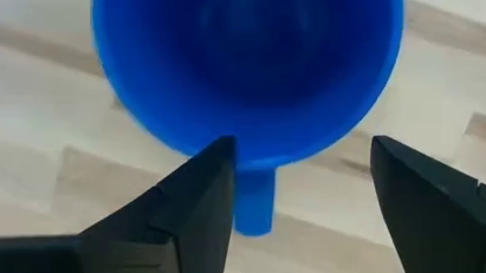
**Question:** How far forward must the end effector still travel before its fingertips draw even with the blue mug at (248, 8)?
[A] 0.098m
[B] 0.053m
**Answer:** [A] 0.098m

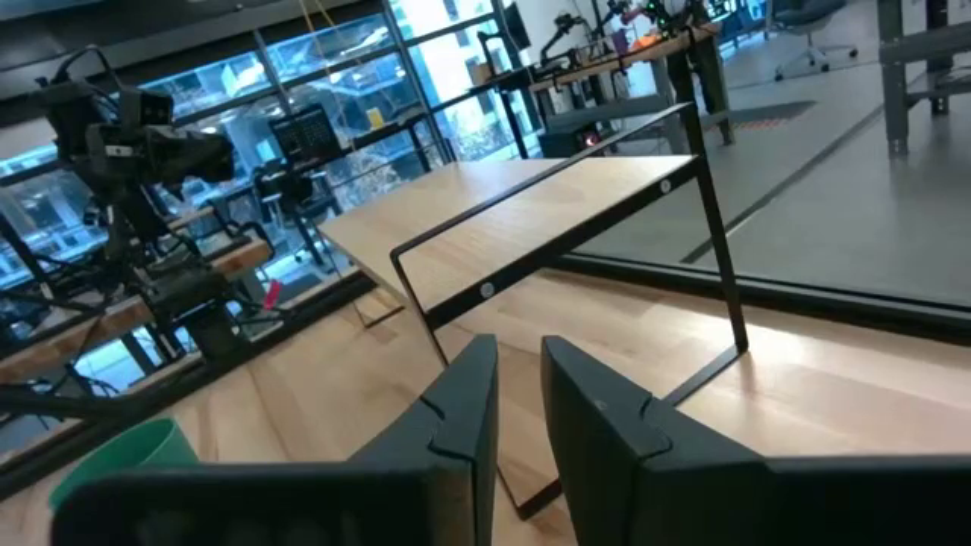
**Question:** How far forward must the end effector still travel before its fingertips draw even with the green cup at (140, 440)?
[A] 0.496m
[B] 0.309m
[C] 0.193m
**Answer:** [C] 0.193m

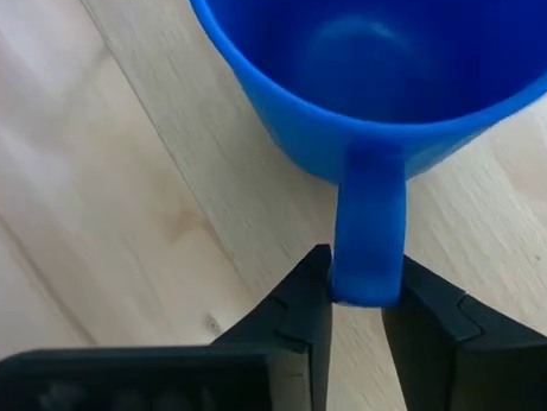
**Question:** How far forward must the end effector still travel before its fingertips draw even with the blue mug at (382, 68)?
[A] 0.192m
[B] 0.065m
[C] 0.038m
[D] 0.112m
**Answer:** [B] 0.065m

